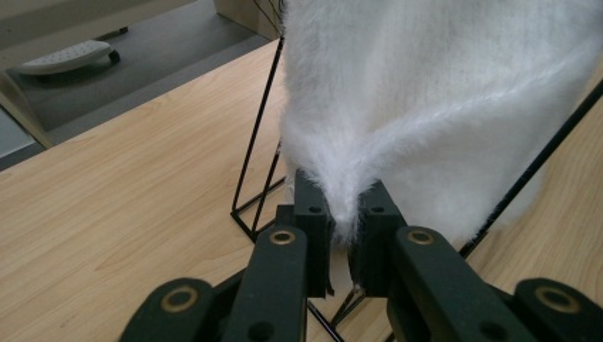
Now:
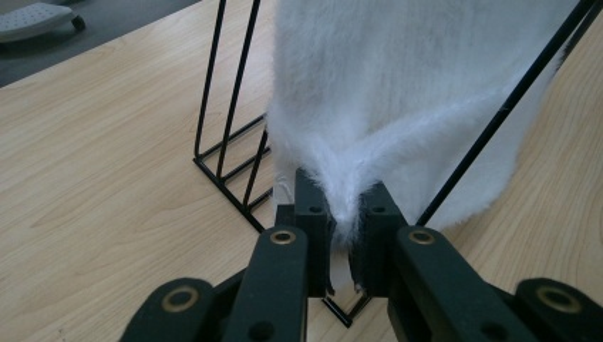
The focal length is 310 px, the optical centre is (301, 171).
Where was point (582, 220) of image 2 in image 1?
[579, 283]
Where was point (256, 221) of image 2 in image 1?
hidden
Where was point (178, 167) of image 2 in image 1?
[217, 219]
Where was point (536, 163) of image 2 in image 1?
[537, 225]
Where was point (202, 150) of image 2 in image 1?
[239, 204]
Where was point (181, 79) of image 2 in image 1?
[219, 135]
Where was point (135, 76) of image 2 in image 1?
[179, 131]
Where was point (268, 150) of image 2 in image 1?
hidden
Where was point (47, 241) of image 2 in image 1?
[108, 283]
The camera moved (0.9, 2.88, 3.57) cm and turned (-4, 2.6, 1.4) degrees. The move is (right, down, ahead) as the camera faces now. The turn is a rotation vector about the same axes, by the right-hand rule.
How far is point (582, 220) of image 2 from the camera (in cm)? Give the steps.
Same point in image 1: (579, 283)
Lens distortion: small
Without the rotation = (579, 283) rotated by (4, -2.6, -1.4) degrees = (551, 249)
Disparity in x = 551 − 582 = -31 px
Pixels from centre = 551 − 301 = 250 px
Depth = (focal length × move right − pixels from centre × move ahead) ÷ disparity = (310 × 0.9 − 250 × 3.57) ÷ (-31) = (279 − 892.5) ÷ (-31) = -613.5 ÷ (-31) = 19.8 cm
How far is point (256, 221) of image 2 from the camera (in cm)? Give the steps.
Same point in image 1: hidden, so can't triangulate
Depth ≈ 20.6 cm
